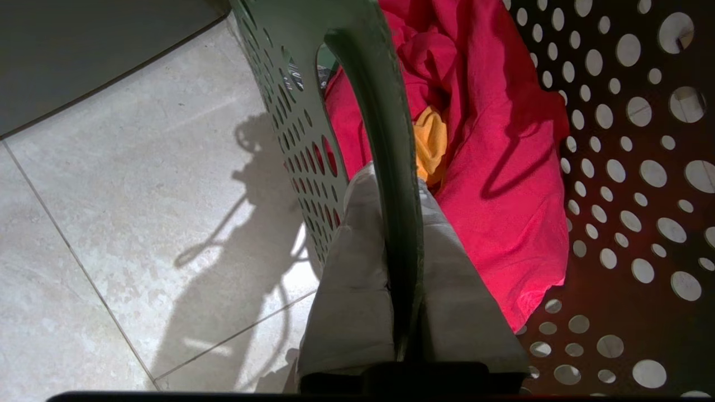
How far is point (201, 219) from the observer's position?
0.580 meters

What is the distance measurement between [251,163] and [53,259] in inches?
12.71

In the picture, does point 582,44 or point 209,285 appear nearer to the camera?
point 582,44

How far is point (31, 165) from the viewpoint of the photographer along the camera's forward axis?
533 mm

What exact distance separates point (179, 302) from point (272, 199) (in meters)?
0.220

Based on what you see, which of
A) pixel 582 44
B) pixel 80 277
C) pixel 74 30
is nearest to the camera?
pixel 582 44

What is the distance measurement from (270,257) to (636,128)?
51.4 centimetres

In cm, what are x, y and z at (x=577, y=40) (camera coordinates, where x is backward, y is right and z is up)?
(-23.1, 14.4, 10.4)

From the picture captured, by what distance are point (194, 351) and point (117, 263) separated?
0.181 m

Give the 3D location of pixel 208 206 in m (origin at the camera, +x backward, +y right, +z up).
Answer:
(-0.582, -0.236, -0.008)

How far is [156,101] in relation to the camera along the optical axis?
56.9 centimetres

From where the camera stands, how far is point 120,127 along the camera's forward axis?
1.830ft

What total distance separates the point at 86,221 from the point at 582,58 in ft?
2.131

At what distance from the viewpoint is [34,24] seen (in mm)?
397

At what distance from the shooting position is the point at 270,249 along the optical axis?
600mm

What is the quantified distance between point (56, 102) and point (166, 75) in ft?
0.506

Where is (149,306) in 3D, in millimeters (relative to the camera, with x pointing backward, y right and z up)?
(-563, -320, -164)

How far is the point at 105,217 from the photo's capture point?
1.811 ft

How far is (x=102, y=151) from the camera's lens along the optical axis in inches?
21.75

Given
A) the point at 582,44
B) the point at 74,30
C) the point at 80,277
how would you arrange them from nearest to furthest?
1. the point at 582,44
2. the point at 74,30
3. the point at 80,277

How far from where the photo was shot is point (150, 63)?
1.865 ft

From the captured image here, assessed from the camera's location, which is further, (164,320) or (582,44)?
(164,320)
